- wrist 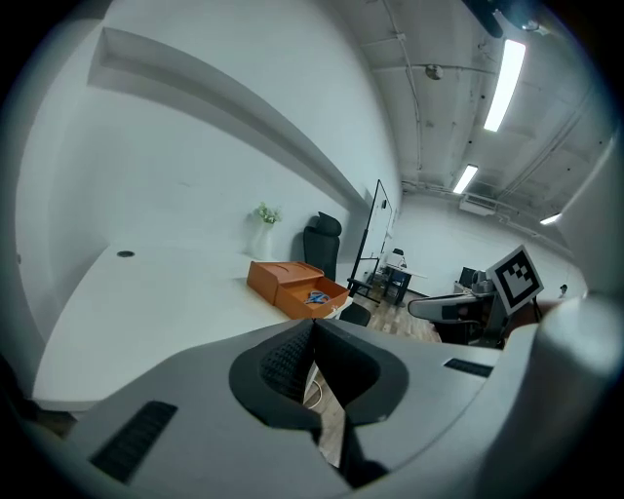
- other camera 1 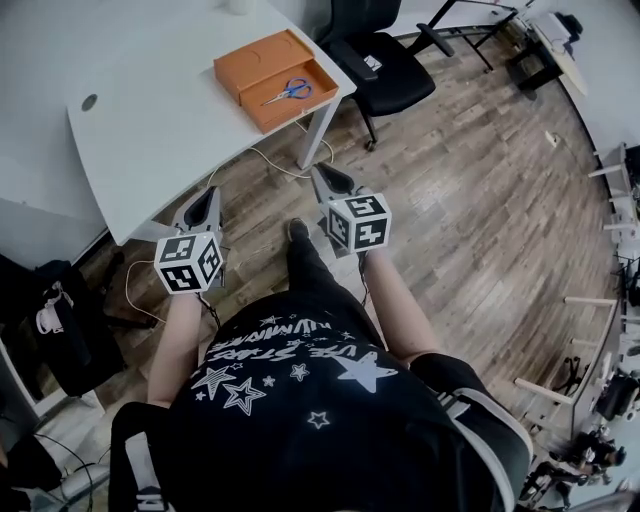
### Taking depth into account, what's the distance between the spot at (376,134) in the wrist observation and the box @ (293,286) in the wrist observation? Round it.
about 2.2 m

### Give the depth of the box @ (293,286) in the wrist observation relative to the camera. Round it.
about 0.5 m

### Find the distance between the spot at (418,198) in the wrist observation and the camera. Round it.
about 4.3 m

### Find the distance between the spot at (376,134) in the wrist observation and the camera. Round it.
about 1.6 m

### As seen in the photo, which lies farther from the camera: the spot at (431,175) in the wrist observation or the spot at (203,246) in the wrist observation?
the spot at (431,175) in the wrist observation

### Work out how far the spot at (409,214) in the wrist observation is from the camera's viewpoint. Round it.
about 4.5 m

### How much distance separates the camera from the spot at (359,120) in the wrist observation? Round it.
about 1.1 m

